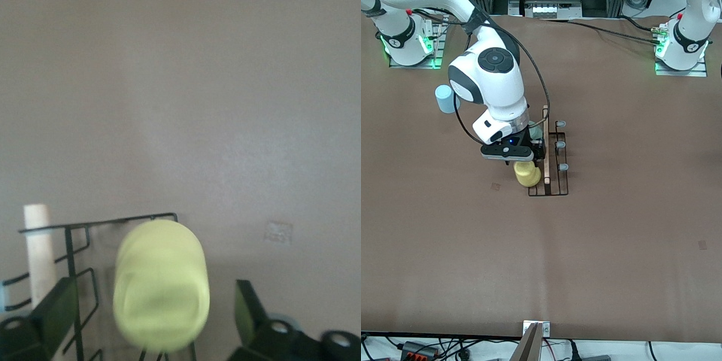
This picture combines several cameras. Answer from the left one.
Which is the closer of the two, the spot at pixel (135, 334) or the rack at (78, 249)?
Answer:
The spot at pixel (135, 334)
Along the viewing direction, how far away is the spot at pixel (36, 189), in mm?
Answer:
358mm
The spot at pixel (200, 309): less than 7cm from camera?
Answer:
No
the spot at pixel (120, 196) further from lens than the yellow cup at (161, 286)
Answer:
Yes
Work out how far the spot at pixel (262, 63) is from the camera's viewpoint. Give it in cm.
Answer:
34.4cm
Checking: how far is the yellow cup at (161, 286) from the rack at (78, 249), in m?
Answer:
0.211m
